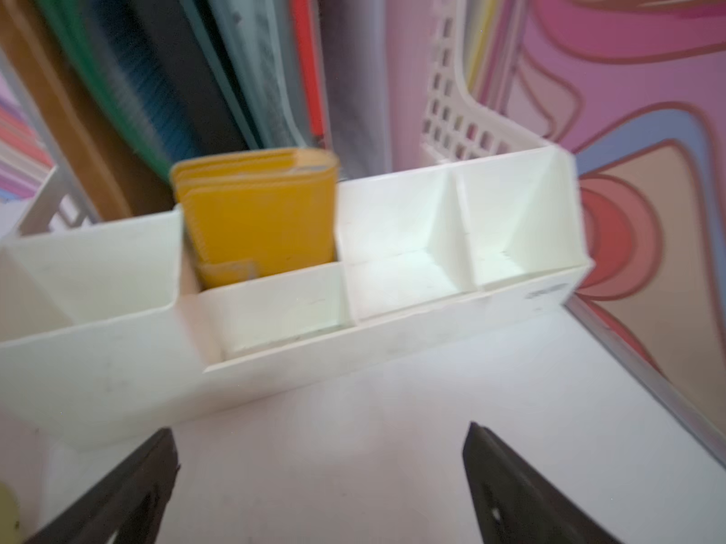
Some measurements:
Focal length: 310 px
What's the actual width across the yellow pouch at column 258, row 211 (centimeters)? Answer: I'd say 7.1 cm.
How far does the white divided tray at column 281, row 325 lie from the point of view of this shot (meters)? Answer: It's roughly 0.188 m from the lens.
